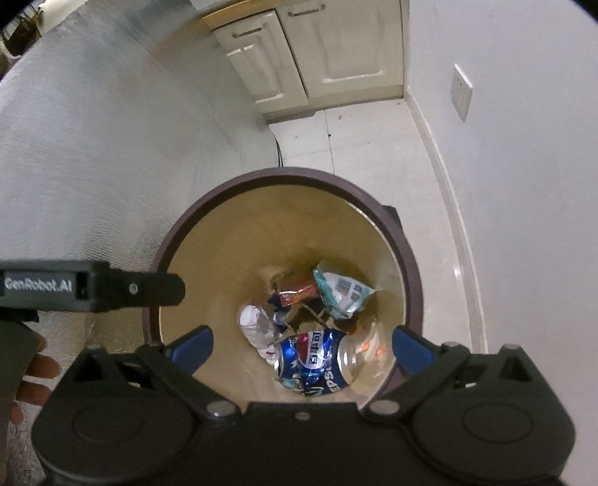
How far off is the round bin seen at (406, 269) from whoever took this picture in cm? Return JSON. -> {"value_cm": 19.6}
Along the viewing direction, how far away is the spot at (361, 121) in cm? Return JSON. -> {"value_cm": 87.4}
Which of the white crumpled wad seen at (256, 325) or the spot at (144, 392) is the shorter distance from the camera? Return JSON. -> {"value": "spot at (144, 392)"}
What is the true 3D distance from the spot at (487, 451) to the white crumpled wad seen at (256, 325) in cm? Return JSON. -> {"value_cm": 35.5}
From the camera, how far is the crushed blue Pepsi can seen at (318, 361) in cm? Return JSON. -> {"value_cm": 33.6}
